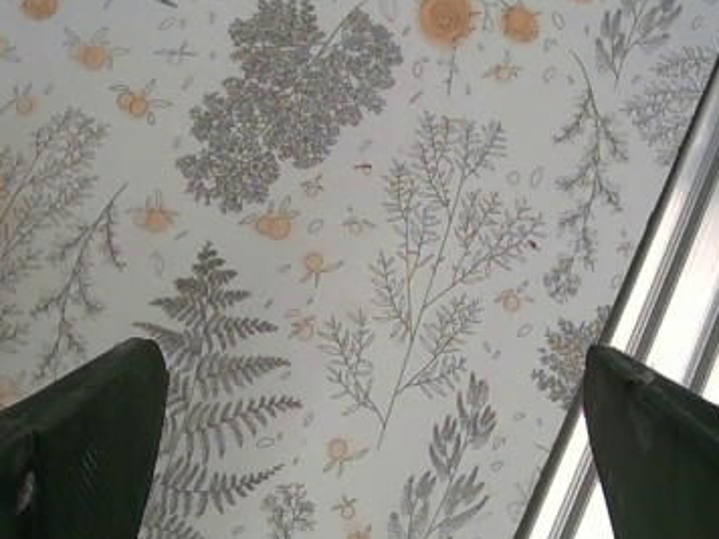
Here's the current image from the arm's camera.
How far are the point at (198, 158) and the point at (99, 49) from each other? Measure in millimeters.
approx 81 millimeters
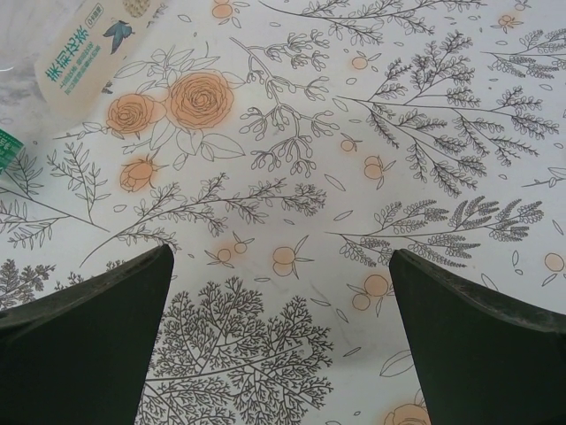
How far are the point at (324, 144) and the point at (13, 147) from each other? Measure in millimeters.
approx 157 millimeters
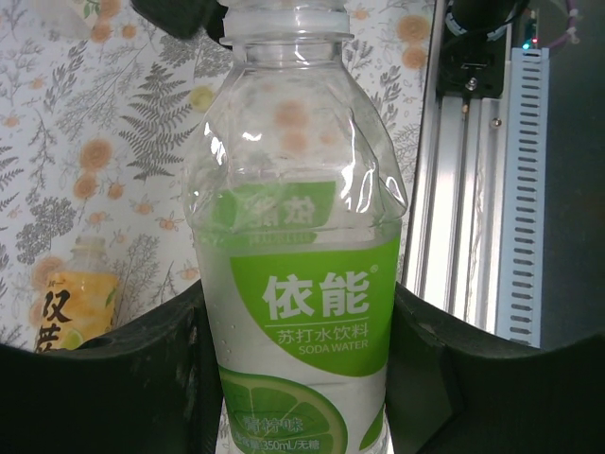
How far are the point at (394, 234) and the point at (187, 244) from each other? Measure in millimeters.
approx 343 millimeters
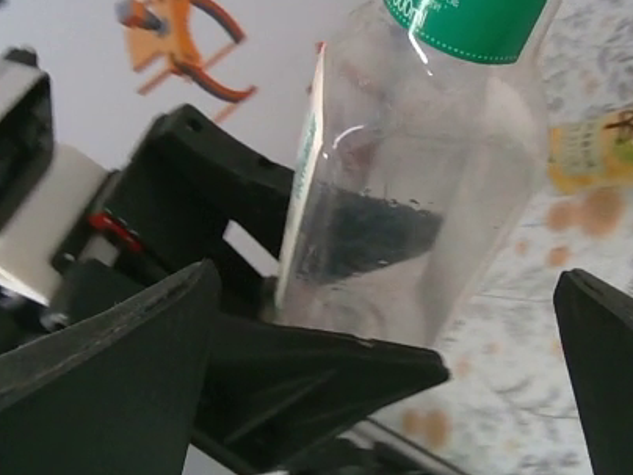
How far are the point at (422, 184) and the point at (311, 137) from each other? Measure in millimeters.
approx 31 millimeters
